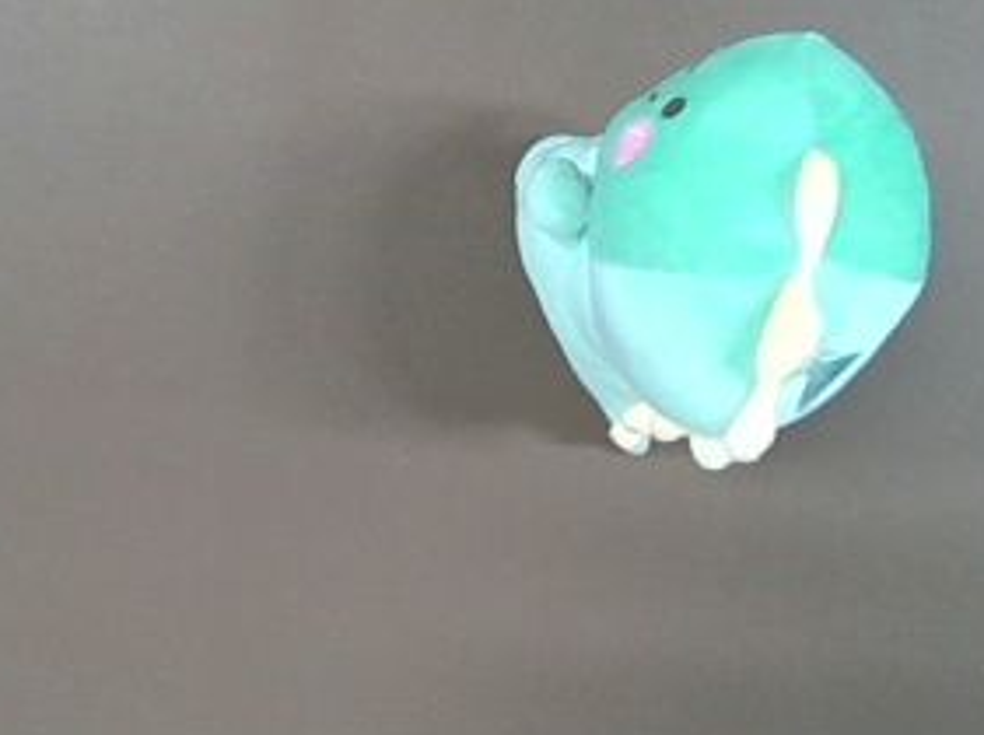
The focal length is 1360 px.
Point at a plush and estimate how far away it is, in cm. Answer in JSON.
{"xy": [723, 250], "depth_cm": 39.7}
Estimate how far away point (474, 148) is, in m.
0.571
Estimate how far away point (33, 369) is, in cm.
58.6
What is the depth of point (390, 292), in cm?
57.8
